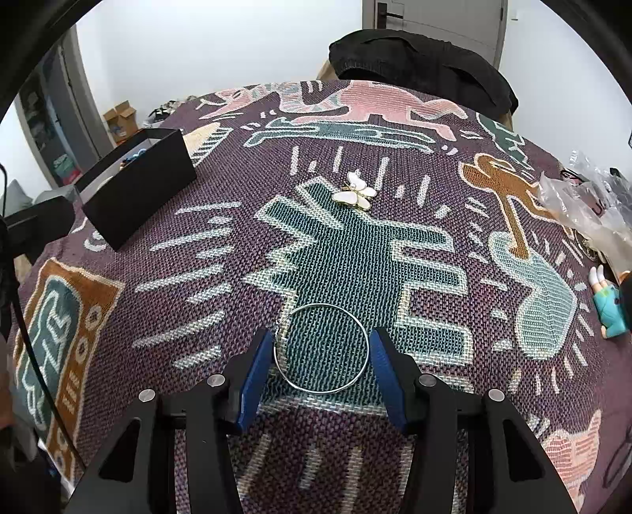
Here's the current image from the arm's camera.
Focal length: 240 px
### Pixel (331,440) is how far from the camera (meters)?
0.096 m from the camera.

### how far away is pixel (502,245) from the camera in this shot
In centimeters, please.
I'd say 16.1 cm.

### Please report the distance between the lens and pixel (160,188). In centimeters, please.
18.5 cm or so.

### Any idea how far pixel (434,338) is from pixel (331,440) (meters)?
approx 0.078 m

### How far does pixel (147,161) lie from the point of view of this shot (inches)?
6.2 in or so.

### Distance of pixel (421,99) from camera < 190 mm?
No.

